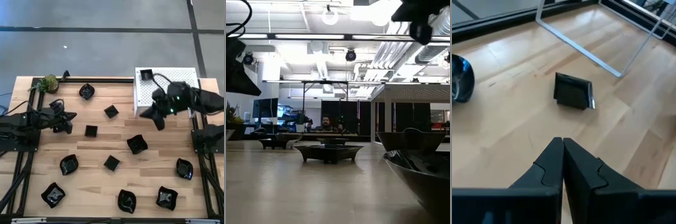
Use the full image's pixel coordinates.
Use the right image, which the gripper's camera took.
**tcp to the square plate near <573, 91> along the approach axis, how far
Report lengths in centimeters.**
22

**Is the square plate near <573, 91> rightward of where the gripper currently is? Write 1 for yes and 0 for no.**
1

